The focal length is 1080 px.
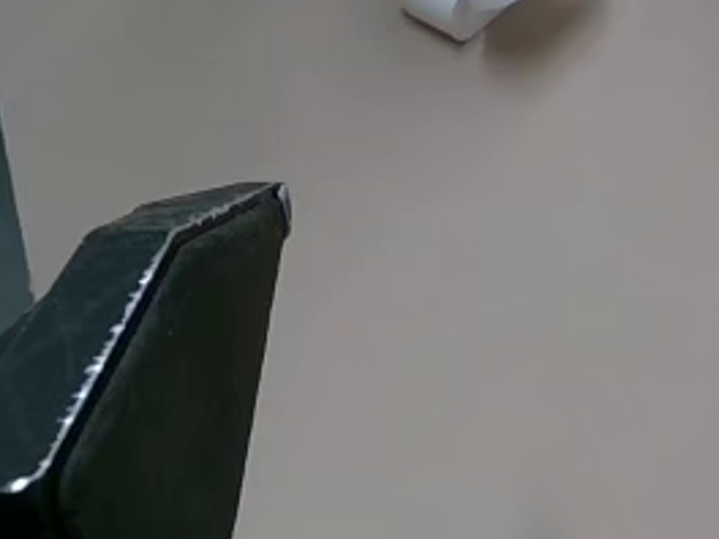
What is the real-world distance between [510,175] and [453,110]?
0.03 m

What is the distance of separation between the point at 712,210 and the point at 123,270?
206 millimetres

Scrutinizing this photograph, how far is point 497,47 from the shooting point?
30.0cm

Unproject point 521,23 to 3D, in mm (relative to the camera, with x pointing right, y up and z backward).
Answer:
(47, 71, -305)

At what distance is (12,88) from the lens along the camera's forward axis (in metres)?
0.31

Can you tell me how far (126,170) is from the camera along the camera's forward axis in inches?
11.29

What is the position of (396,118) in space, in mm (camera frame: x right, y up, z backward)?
(10, 40, -287)

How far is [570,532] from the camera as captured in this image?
20.9 centimetres

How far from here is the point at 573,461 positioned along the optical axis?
8.61 inches

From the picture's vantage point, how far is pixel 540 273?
249 mm

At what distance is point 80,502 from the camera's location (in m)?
0.06

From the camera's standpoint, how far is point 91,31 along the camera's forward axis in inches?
12.70

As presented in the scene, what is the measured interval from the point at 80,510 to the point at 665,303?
0.642 feet

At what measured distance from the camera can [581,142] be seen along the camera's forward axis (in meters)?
0.27

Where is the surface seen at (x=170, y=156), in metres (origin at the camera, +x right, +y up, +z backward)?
(-0.048, 0.030, -0.288)
